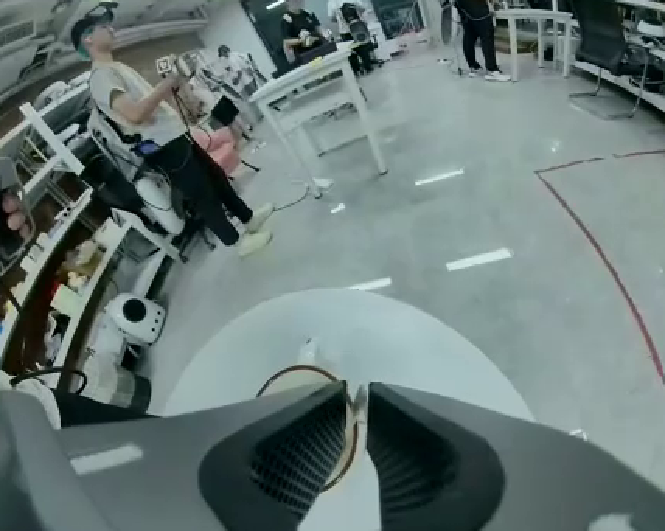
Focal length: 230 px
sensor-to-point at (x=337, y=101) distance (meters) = 1.2
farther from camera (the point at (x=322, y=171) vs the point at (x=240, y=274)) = point at (x=322, y=171)
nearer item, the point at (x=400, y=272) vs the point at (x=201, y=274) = point at (x=400, y=272)
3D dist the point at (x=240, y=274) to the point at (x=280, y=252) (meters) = 0.3
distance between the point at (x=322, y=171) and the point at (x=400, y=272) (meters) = 1.3
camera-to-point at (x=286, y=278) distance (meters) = 1.4
